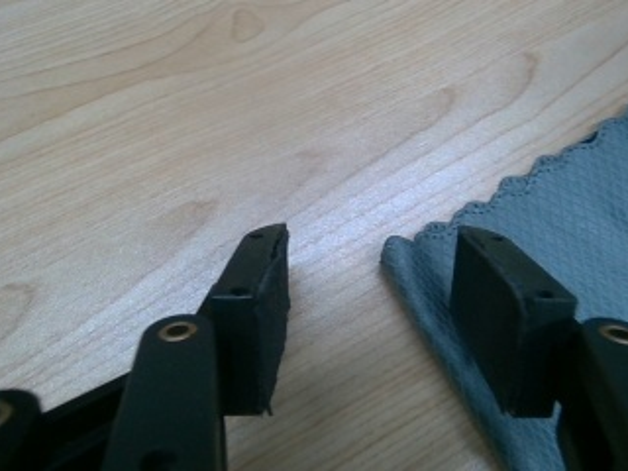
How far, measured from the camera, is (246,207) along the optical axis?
12.0cm

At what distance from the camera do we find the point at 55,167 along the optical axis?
0.413 ft

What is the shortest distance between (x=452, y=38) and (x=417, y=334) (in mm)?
102

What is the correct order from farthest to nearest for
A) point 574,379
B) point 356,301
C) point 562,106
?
1. point 562,106
2. point 356,301
3. point 574,379

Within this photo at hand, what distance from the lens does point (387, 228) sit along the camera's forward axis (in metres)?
0.117

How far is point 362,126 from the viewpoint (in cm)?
13.0

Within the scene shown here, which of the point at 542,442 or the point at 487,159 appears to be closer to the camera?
the point at 542,442

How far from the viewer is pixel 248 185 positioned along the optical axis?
0.403ft

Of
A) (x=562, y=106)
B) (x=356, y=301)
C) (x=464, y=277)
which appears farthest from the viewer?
(x=562, y=106)

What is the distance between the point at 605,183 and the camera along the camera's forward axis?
12.1cm

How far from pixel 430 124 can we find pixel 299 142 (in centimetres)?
4.1

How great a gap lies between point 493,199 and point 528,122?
0.031 metres

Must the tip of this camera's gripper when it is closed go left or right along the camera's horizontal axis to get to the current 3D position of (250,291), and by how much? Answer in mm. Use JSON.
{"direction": "left", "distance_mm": 25}

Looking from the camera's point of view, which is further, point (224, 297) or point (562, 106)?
point (562, 106)

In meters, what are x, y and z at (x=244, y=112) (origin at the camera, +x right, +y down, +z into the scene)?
(-0.021, -0.038, 0.133)

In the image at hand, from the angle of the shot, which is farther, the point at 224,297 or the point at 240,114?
the point at 240,114

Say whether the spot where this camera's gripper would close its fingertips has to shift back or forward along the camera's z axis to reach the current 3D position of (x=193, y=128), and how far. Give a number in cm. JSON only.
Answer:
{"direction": "forward", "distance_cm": 1.9}

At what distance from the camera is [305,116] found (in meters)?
0.132

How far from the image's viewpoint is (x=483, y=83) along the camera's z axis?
0.446 feet

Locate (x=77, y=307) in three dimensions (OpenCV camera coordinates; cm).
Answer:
(-6.0, 1.8, 11.0)

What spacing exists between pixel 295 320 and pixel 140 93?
0.290ft

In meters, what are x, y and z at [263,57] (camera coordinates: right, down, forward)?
(-0.016, -0.059, 0.141)

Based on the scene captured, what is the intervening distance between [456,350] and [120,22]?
150 mm

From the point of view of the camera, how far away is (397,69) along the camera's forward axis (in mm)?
138

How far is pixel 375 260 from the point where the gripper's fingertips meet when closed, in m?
0.003

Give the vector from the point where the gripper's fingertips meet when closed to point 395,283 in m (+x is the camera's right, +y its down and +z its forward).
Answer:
(0.006, 0.006, -0.005)
